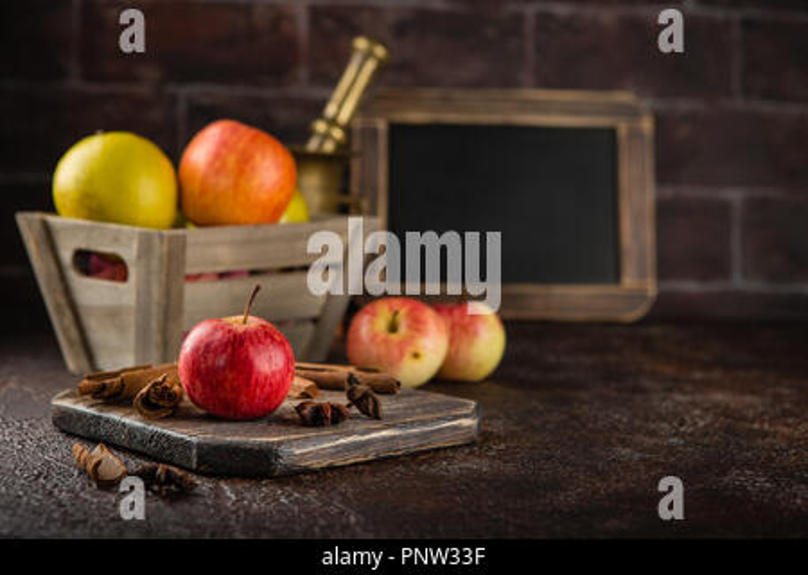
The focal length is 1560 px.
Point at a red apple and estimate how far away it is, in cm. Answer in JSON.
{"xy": [236, 367], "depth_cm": 86.4}
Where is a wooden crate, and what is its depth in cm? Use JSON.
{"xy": [167, 291], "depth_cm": 101.1}
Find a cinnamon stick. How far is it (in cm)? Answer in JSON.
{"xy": [342, 376], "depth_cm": 94.9}
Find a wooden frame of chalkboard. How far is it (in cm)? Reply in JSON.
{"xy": [534, 114], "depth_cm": 140.0}
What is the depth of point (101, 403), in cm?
91.0
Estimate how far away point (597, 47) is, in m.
1.425
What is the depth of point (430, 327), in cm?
102.8
